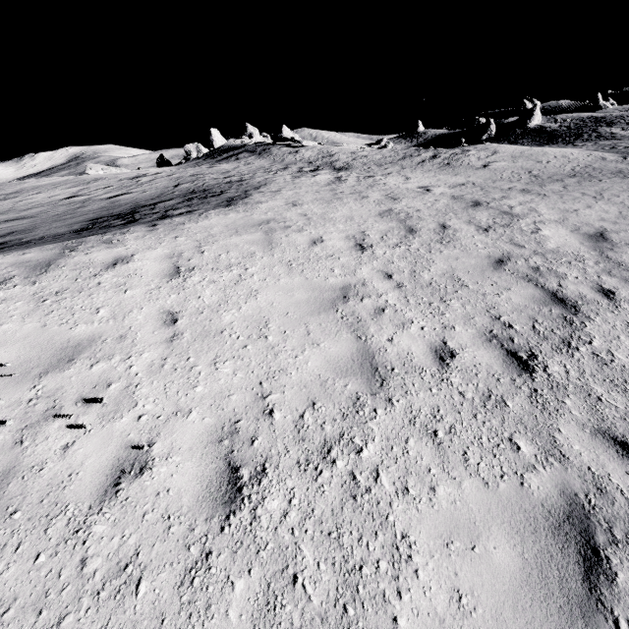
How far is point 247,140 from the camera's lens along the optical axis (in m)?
54.2

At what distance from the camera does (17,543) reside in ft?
8.55

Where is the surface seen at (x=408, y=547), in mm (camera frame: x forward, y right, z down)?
(2652, 792, 1969)

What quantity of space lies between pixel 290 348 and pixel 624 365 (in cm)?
469

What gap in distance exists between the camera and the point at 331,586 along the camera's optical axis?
2441 millimetres

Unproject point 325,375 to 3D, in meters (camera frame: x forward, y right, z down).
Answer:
(4.13, 0.15, 0.81)

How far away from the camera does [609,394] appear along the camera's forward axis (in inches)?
157

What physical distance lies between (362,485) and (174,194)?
15.6 meters

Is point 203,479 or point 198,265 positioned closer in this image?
point 203,479

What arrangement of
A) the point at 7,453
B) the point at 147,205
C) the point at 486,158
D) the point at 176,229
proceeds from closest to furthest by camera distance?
the point at 7,453
the point at 176,229
the point at 147,205
the point at 486,158

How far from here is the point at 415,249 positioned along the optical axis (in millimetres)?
7703

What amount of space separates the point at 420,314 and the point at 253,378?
3050mm

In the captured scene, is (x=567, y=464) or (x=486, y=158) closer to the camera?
(x=567, y=464)

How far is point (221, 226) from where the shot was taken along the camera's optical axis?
8109 millimetres

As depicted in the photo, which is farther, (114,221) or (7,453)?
(114,221)

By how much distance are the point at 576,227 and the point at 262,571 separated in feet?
37.7

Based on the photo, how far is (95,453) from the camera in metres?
3.23

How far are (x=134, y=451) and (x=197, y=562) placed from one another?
130 cm

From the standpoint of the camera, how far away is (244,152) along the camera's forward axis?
31.0 metres

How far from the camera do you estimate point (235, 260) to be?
255 inches

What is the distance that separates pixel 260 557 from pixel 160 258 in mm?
5425

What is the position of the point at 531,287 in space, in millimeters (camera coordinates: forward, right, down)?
(6152, 4239, -529)

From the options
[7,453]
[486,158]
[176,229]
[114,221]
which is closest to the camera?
[7,453]
